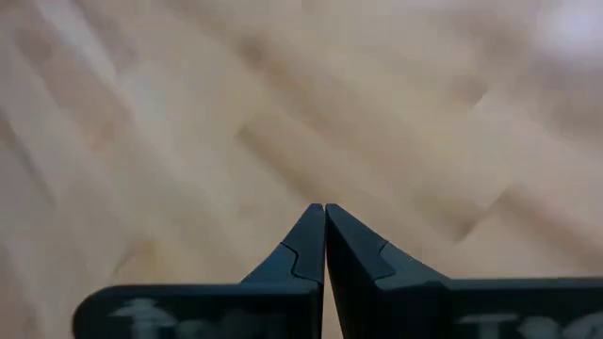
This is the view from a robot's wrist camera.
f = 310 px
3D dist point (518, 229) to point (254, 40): 224 millimeters
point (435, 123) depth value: 188 millimeters
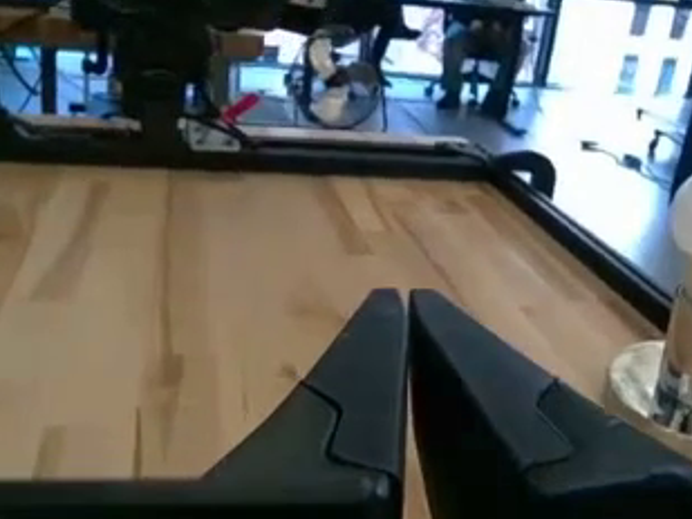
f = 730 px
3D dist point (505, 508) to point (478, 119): 4619 millimeters
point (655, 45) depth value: 4774 millimeters
